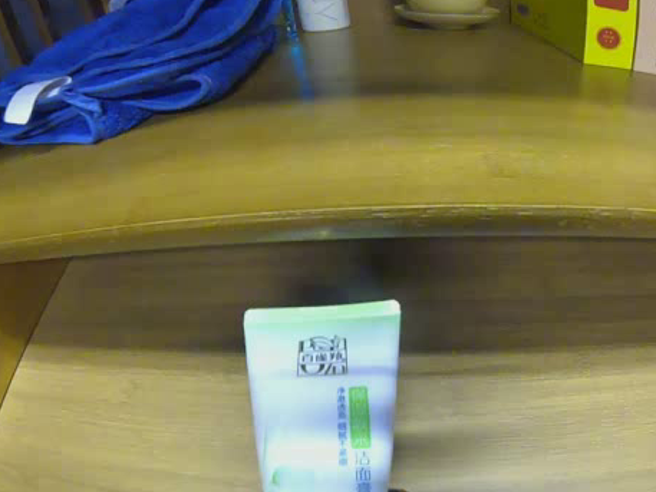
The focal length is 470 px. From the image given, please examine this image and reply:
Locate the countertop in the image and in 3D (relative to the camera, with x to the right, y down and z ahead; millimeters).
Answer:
(399, 171), at (27, -34, 179)

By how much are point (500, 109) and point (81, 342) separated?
1.019 feet

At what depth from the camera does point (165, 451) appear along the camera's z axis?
22.4cm

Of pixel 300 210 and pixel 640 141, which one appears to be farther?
pixel 640 141

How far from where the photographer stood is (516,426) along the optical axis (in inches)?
8.32

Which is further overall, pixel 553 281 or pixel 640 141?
pixel 553 281

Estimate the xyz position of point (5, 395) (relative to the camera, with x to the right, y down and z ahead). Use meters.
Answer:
(-0.233, 0.111, 0.262)

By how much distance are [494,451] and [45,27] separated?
52.0 cm

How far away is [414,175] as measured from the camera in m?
0.17

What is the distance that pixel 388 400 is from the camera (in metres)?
0.11

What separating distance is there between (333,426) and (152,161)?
6.73 inches

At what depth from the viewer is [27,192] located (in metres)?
0.22

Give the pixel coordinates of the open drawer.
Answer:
[632,442]

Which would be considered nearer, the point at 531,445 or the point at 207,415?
the point at 531,445

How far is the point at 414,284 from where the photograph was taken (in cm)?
29.4

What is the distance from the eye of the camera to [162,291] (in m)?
0.32

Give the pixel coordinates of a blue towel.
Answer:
(135, 63)

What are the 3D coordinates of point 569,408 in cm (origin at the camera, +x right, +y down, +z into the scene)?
(13.1, 9.5, 21.4)

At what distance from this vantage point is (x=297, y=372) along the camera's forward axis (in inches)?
4.46
